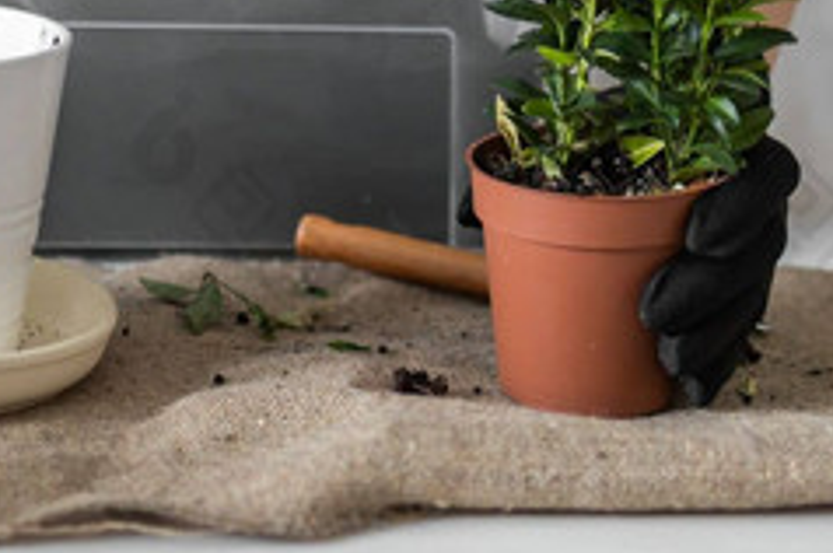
true distance the green potted plant located at (610, 64) to the terracotta pot located at (575, 292):
0.1 metres
the point at (204, 75) camera depth:
1.8 metres
estimated 3D distance, the point at (250, 292) to the pot rim located at (582, 197):
0.3 metres
the green potted plant located at (610, 64) distance from lens:
1.5 metres
